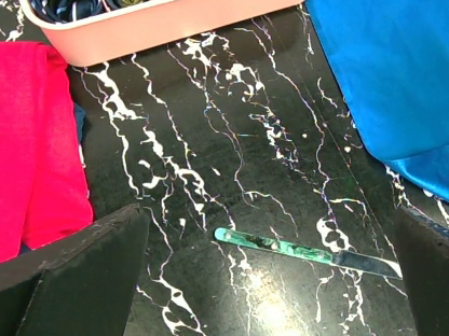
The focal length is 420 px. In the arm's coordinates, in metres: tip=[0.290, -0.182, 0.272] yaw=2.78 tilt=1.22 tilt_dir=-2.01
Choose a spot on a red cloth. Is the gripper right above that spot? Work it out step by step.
Red cloth: pixel (1, 103)
Going straight down, the gripper lands at: (217, 275)
Error right in the image ~ -0.197 m
Error up in the image ~ 0.135 m
Image right, in the arm's axes = (cos(yaw), sin(yaw)) = (cos(2.78), sin(2.78)) = (-0.935, 0.354)
Image up, in the arm's axes = (-sin(yaw), cos(yaw)) = (-0.354, -0.935)
Move = error right * image right + error up * image up = -0.197 * (-0.935, 0.354) + 0.135 * (-0.354, -0.935) = (0.136, -0.196) m
New position = tip + move = (0.290, -0.182) + (0.136, -0.196) = (0.426, -0.378) m
Distance to move = sqrt(0.136**2 + (-0.196)**2) = 0.239 m
Lined up (within 0.02 m)? 0.239 >= 0.02, so no
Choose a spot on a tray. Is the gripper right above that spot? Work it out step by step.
Tray: pixel (203, 1)
Going straight down, the gripper lands at: (217, 275)
Error right in the image ~ -0.033 m
Error up in the image ~ 0.245 m
Image right, in the arm's axes = (cos(yaw), sin(yaw)) = (cos(2.78), sin(2.78)) = (-0.935, 0.354)
Image up, in the arm's axes = (-sin(yaw), cos(yaw)) = (-0.354, -0.935)
Move = error right * image right + error up * image up = -0.033 * (-0.935, 0.354) + 0.245 * (-0.354, -0.935) = (-0.056, -0.241) m
New position = tip + move = (0.290, -0.182) + (-0.056, -0.241) = (0.234, -0.423) m
Distance to move = sqrt((-0.056)**2 + (-0.241)**2) = 0.247 m
Lined up (within 0.02 m)? 0.247 >= 0.02, so no
